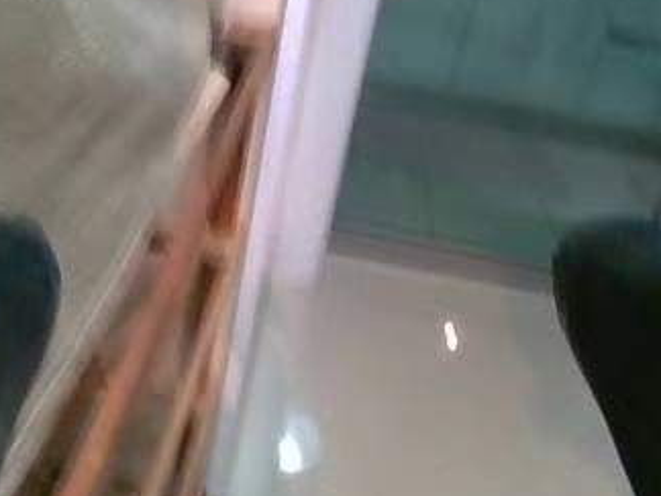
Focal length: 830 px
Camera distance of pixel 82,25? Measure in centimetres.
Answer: 17.3 centimetres, roughly.
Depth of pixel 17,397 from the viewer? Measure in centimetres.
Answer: Maybe 9.0 centimetres.
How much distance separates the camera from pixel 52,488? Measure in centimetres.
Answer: It's 24.3 centimetres away.
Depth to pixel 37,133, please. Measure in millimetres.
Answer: It's roughly 164 millimetres from the lens.
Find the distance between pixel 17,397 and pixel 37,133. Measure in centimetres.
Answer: They're about 8.7 centimetres apart.
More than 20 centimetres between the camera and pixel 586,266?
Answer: nope
